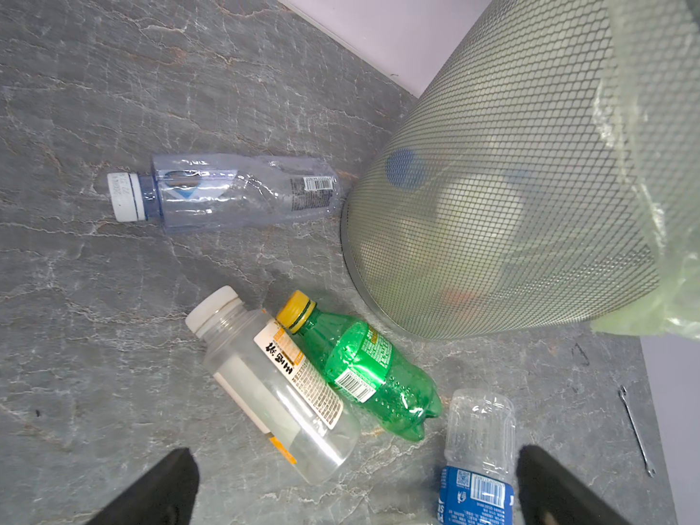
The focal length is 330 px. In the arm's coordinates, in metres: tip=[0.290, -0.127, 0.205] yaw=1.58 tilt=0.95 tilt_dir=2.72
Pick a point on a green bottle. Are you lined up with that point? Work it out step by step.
Green bottle: at (367, 369)
Spot straight below the gripper: (220, 440)
Gap right in the picture ≈ 0.094 m
Gap up in the picture ≈ 0.048 m
Picture right, in the arm's axes = (cos(yaw), sin(yaw)) = (cos(1.58), sin(1.58)) = (-0.009, 1.000)
Picture up, in the arm's axes = (-sin(yaw), cos(yaw)) = (-1.000, -0.009)
Move = gap right * picture right + gap up * picture up = 0.094 * (-0.009, 1.000) + 0.048 * (-1.000, -0.009) = (-0.049, 0.094) m
New position = tip + move = (0.290, -0.127) + (-0.049, 0.094) = (0.241, -0.033) m
Length of the move = sqrt((-0.049)^2 + 0.094^2) = 0.106 m
Lined up (within 0.02 m)? 0.106 >= 0.02, so no
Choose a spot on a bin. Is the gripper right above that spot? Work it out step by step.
Bin: at (506, 200)
Spot straight below the gripper: (220, 440)
Gap right in the picture ≈ 0.112 m
Gap up in the picture ≈ 0.127 m
Picture right, in the arm's axes = (cos(yaw), sin(yaw)) = (cos(1.58), sin(1.58)) = (-0.009, 1.000)
Picture up, in the arm's axes = (-sin(yaw), cos(yaw)) = (-1.000, -0.009)
Move = gap right * picture right + gap up * picture up = 0.112 * (-0.009, 1.000) + 0.127 * (-1.000, -0.009) = (-0.128, 0.111) m
New position = tip + move = (0.290, -0.127) + (-0.128, 0.111) = (0.162, -0.016) m
Length of the move = sqrt((-0.128)^2 + 0.111^2) = 0.169 m
Lined up (within 0.02 m)? 0.169 >= 0.02, so no
